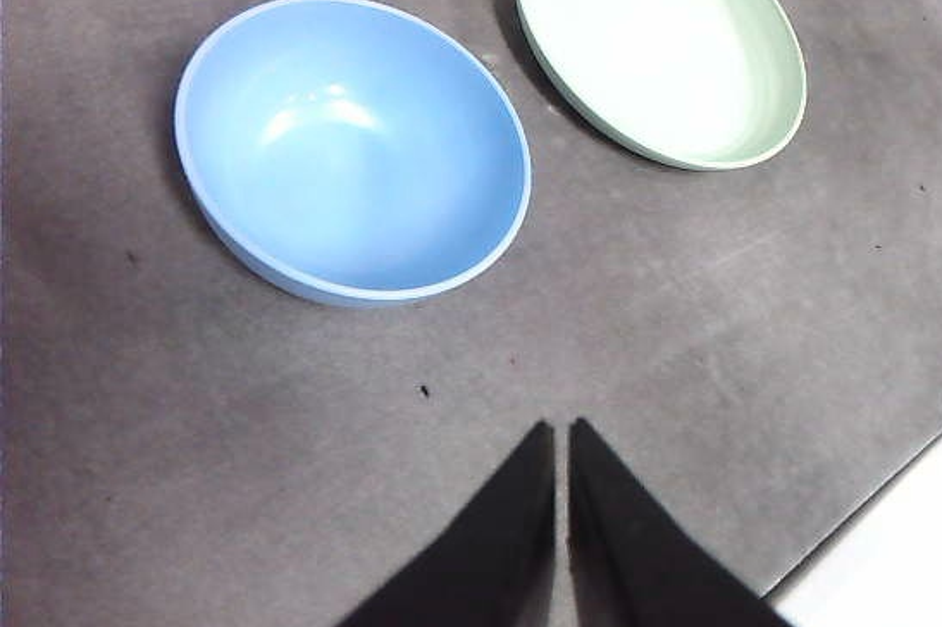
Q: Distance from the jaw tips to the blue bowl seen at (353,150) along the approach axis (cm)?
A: The blue bowl seen at (353,150) is 23.9 cm ahead.
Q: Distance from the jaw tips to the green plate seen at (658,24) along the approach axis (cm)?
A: The green plate seen at (658,24) is 41.0 cm ahead.
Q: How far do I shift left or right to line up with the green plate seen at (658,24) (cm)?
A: Should be 5.9 cm right.
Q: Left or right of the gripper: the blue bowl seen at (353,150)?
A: Going by the photo, left.
